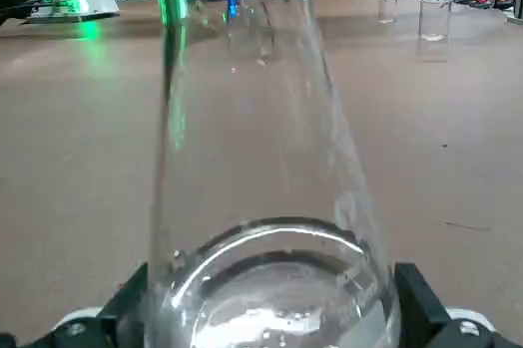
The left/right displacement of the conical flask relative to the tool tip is 0.4 cm to the left.
